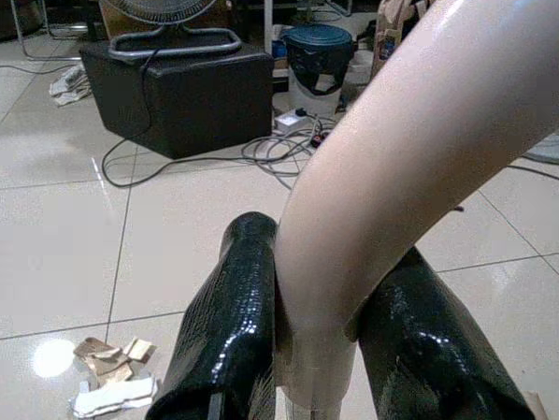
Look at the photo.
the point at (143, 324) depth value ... 798 millimeters.
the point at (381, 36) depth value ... 1374 millimeters.
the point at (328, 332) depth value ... 71 millimeters.
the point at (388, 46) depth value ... 1376 millimeters.
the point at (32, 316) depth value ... 807 millimeters.
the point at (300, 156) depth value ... 1256 millimeters.
